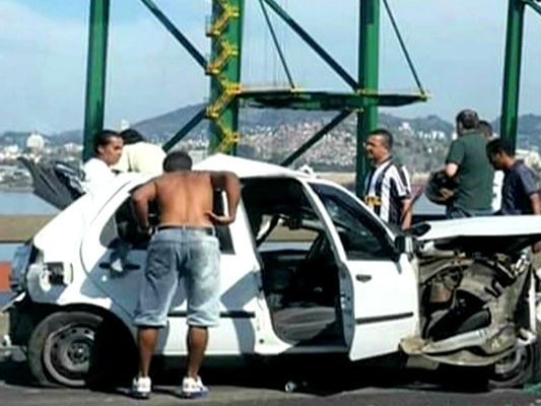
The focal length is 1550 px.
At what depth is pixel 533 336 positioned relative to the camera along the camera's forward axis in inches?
405

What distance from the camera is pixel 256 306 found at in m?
10.2

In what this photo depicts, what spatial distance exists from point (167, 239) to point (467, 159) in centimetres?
361

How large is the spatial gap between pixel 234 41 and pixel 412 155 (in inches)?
924

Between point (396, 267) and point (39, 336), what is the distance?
2.41 meters

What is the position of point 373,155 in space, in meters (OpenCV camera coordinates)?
(0.81, -0.37, 12.22)

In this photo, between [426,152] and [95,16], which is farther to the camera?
[95,16]

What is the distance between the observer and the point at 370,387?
10.7 m

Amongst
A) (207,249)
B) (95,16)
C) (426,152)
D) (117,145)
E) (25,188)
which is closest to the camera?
(207,249)

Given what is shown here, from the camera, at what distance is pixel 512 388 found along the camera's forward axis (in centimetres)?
1048

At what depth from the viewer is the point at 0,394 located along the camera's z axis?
10332 mm

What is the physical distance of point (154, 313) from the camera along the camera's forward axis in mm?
9848

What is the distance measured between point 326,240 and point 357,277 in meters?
0.75

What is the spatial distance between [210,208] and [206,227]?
129mm

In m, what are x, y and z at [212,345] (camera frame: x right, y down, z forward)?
(-0.38, 0.94, 10.24)

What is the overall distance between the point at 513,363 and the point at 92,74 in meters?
34.1

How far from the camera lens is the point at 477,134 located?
1263 cm

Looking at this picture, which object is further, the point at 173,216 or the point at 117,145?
the point at 117,145

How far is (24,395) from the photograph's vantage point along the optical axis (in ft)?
33.6

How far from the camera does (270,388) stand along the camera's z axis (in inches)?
417

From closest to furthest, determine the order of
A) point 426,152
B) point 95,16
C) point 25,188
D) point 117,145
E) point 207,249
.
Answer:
1. point 207,249
2. point 117,145
3. point 25,188
4. point 426,152
5. point 95,16

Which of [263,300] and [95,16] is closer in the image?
[263,300]

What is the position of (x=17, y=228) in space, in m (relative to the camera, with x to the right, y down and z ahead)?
(-2.12, 0.22, 13.03)
